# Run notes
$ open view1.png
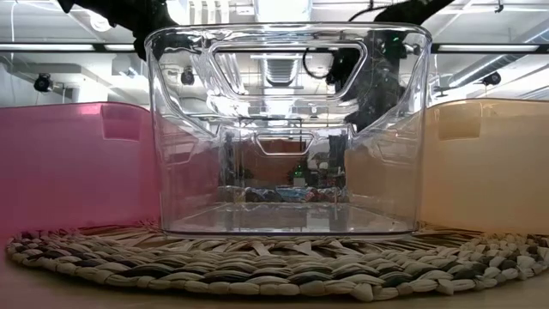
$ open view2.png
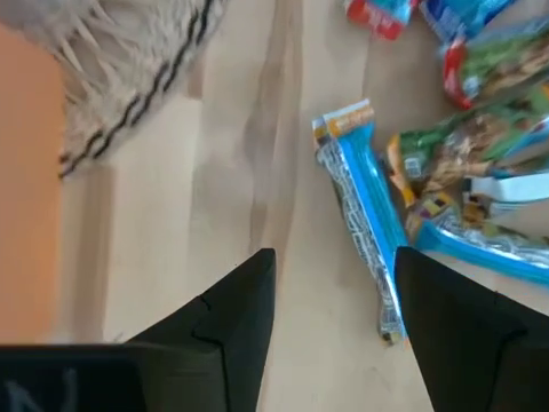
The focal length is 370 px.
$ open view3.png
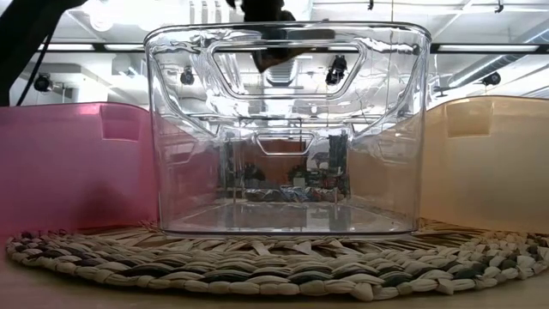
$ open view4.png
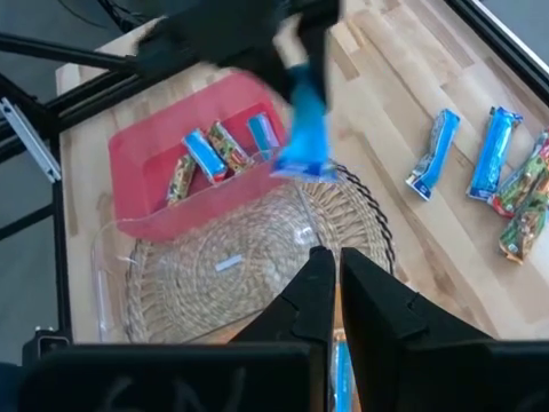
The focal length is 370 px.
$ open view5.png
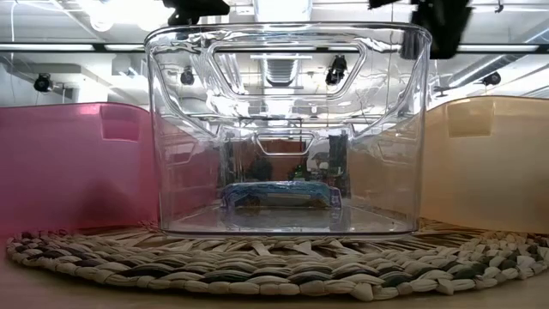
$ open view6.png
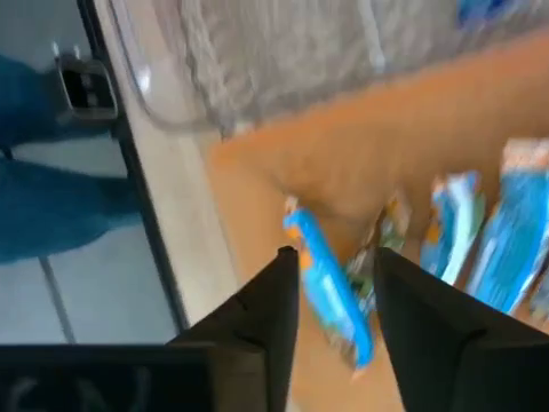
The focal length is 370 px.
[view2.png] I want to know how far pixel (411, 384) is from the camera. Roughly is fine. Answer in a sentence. The estimated depth of pixel (411, 384) from the camera is 207 mm.
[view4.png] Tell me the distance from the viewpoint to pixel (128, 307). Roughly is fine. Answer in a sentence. Looking through the camera, pixel (128, 307) is about 531 mm away.
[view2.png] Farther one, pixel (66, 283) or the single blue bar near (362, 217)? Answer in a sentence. Of pixel (66, 283) and the single blue bar near (362, 217), the one sitting further away is pixel (66, 283).
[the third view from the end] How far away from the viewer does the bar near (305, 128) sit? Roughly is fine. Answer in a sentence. The distance between the lens and the bar near (305, 128) is 227 mm.
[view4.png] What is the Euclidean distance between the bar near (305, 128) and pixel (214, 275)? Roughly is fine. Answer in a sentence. Between the bar near (305, 128) and pixel (214, 275), the distance is 329 mm.
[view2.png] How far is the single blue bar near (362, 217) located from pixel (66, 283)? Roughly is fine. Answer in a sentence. The real-world distance between the single blue bar near (362, 217) and pixel (66, 283) is approximately 173 mm.
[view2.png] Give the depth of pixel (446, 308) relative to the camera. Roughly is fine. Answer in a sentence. Pixel (446, 308) sits 74 mm from the camera.
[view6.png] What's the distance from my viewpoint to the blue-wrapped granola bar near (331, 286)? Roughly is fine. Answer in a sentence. The camera is separated from the blue-wrapped granola bar near (331, 286) by 243 mm.
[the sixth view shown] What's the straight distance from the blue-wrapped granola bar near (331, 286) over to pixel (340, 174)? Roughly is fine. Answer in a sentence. The segment joining the blue-wrapped granola bar near (331, 286) and pixel (340, 174) has a length of 79 mm.
